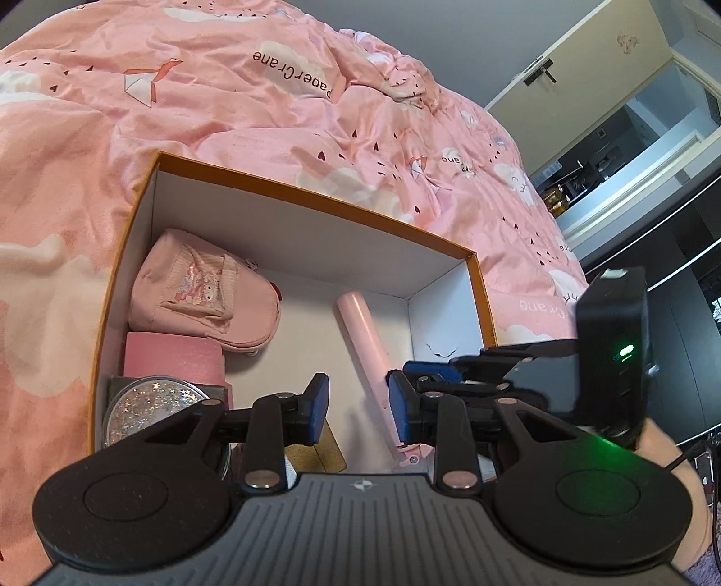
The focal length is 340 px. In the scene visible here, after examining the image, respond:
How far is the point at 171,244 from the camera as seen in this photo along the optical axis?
227 mm

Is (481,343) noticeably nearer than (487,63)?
Yes

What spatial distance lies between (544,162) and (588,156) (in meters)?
2.293

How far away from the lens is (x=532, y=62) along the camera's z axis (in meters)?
1.527

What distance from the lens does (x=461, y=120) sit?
1.001m

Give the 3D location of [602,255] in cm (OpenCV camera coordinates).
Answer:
(157.3, -30.5, 179.5)

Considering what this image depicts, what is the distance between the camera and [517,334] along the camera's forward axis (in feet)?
1.427

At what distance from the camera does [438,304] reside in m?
0.361

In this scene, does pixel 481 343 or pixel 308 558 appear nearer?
pixel 308 558

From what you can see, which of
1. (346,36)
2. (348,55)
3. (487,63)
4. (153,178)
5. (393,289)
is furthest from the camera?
(487,63)

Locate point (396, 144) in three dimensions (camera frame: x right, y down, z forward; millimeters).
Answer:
(61, -285, 561)

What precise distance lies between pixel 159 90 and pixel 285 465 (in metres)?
0.461

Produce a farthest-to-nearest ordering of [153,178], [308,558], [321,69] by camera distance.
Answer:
[321,69], [153,178], [308,558]

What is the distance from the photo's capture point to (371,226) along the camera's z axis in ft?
0.916

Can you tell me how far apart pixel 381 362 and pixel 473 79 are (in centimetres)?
213.8

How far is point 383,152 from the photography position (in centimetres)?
53.4

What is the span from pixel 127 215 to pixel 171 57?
0.334m

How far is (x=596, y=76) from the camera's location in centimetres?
148.0

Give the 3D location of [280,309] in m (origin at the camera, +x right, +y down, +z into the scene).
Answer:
(-0.072, 0.007, 0.285)

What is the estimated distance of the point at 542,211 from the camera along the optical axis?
1.023 metres

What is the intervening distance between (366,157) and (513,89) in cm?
189.8

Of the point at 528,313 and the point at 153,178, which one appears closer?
the point at 153,178

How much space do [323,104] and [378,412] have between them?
1.604ft
